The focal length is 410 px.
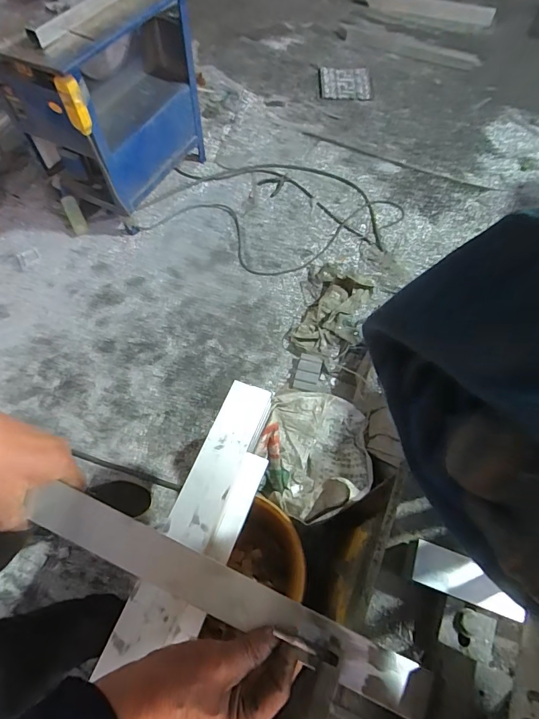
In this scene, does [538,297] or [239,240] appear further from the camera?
[239,240]

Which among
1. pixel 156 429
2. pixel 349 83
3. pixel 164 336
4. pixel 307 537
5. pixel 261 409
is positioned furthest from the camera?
pixel 349 83

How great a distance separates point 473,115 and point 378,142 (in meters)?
0.47

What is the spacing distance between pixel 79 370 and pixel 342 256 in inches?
39.43

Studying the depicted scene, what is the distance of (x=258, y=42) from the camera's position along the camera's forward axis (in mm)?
2110

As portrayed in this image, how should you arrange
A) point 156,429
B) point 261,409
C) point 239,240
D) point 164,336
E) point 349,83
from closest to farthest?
point 261,409
point 156,429
point 164,336
point 239,240
point 349,83

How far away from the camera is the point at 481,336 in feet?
0.62

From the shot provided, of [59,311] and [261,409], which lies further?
[59,311]

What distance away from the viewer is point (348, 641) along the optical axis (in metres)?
0.36

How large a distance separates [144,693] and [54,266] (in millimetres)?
1495

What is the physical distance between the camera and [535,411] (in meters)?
0.16

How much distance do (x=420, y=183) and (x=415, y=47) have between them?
0.78m

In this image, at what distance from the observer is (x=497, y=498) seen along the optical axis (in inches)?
6.87

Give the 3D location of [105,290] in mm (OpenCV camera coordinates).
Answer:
(-584, -244, 1452)

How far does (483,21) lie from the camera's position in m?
2.01

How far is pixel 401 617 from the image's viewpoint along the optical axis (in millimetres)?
419

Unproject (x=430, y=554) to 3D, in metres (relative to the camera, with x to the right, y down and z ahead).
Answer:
(0.164, 0.198, 0.418)

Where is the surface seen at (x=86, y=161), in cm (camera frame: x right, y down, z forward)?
(-63.3, -68.5, 142.5)

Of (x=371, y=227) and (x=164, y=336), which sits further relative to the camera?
(x=371, y=227)

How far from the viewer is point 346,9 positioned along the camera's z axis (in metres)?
2.08

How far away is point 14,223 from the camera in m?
1.59

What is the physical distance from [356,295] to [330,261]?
21.9 centimetres

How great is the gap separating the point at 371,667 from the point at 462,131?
81.76 inches
